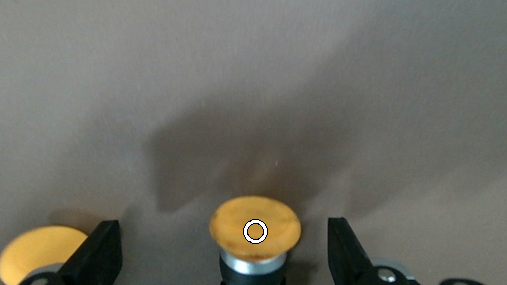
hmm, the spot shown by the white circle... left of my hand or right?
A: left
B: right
B
